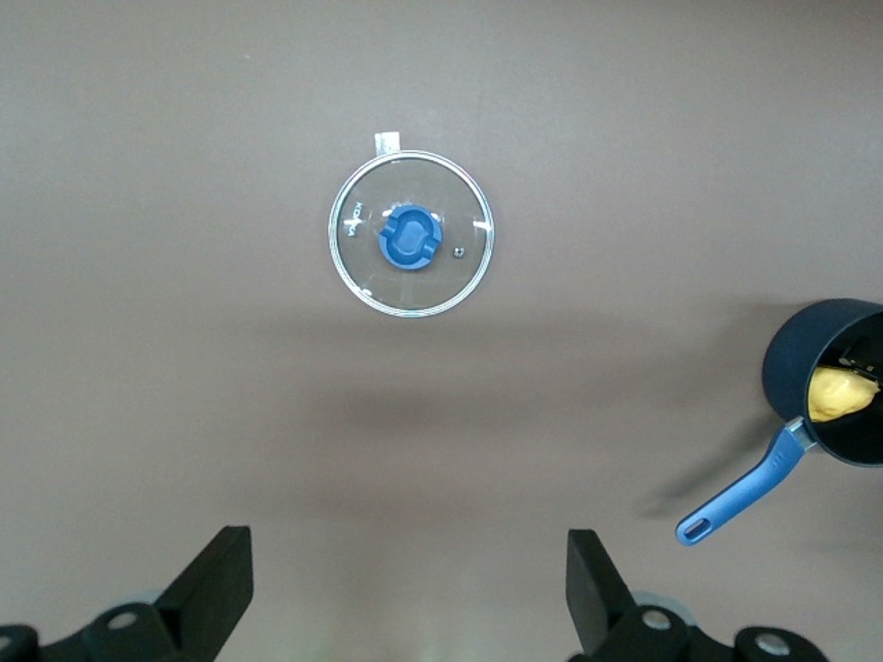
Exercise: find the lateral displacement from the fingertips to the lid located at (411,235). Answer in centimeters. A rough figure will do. left 2
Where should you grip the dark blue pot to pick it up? By its blue handle
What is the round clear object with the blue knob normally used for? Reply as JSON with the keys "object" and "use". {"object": "clear lid with a blue knob", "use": "covering a pot or pan"}
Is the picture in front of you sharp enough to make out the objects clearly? Yes, the objects are in fairly sharp focus, with soft shadows on the plain surface.
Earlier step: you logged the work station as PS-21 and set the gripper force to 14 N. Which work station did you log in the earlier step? PS-21
